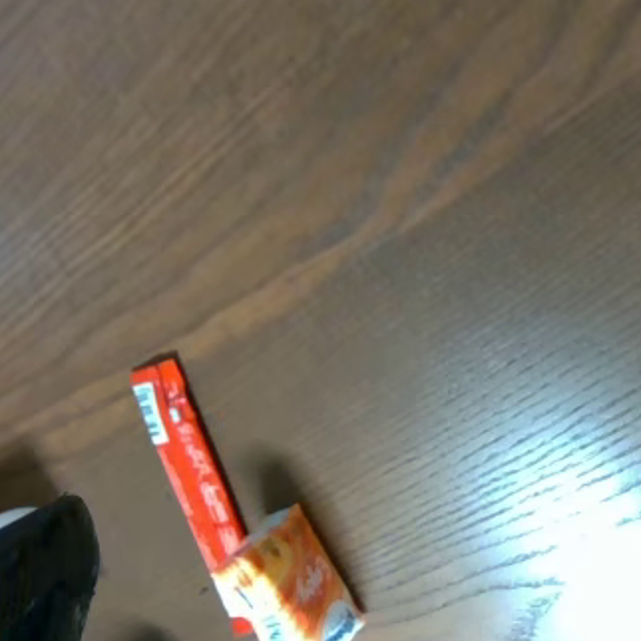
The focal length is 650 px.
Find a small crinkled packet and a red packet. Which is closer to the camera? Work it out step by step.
Small crinkled packet: at (281, 586), depth ≈ 29.6 cm
Red packet: at (180, 436), depth ≈ 33.8 cm
Compare the depths: 29.6 < 33.8
Closer to the camera: small crinkled packet
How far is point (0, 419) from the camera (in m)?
0.39
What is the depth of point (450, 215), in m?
0.28
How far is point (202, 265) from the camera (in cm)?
32.2
